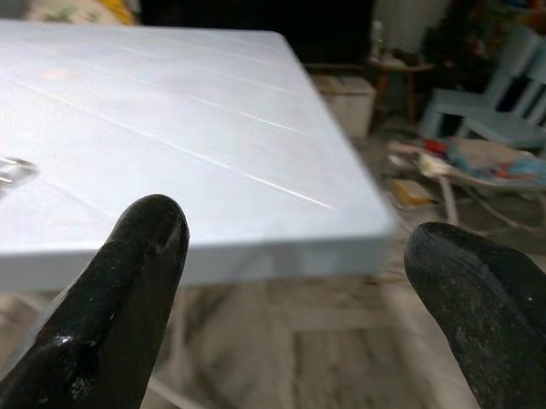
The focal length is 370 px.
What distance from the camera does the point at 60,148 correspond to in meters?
0.39

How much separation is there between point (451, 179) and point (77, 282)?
1.29m

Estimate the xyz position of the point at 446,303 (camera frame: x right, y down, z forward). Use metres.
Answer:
(0.040, 0.023, 0.085)

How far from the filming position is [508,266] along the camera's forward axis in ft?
0.23

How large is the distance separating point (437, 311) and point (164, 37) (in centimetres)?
98.2

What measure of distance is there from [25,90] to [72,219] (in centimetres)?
35.6

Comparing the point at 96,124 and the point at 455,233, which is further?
the point at 96,124

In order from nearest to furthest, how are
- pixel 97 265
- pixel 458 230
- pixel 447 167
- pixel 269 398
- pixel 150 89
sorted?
pixel 97 265 < pixel 458 230 < pixel 150 89 < pixel 269 398 < pixel 447 167

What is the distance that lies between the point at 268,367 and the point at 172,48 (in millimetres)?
813

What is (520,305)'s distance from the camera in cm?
6.2

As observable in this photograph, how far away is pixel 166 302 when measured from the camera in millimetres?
86

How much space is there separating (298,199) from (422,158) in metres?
1.10

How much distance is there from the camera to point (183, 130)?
43.1 cm

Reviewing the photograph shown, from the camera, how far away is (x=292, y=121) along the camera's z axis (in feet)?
1.52

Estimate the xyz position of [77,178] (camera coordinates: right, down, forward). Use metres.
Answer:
(-0.183, -0.025, 0.350)

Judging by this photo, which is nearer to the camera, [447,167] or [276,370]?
[276,370]

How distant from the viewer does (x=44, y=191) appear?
1.095ft

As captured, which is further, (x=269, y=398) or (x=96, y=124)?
(x=269, y=398)

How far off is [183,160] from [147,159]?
0.120 ft

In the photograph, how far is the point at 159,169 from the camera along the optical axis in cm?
35.9

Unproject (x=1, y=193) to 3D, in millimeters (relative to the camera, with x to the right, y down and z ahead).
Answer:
(-240, -10, 331)

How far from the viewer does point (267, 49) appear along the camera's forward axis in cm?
85.2

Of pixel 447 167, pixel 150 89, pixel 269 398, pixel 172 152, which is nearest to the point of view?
pixel 172 152
